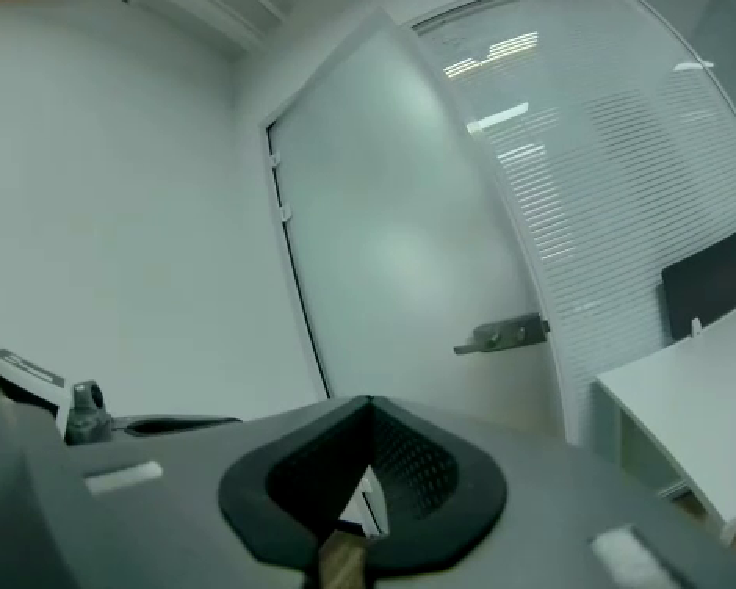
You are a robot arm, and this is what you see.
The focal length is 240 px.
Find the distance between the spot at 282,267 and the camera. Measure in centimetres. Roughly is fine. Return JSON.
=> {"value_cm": 105}
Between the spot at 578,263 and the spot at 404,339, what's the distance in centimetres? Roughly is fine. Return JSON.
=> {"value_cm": 62}
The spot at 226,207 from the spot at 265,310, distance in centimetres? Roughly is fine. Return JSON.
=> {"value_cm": 60}
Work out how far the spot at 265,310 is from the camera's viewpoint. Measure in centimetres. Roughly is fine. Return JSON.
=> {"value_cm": 110}
